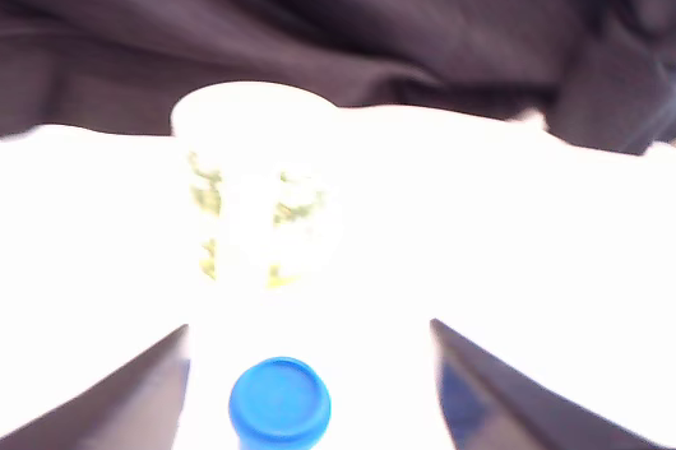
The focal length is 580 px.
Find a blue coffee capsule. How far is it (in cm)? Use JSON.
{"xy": [278, 421], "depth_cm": 16.3}
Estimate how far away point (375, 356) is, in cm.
25.6
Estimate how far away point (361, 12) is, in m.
0.421
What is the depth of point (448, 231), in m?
0.333
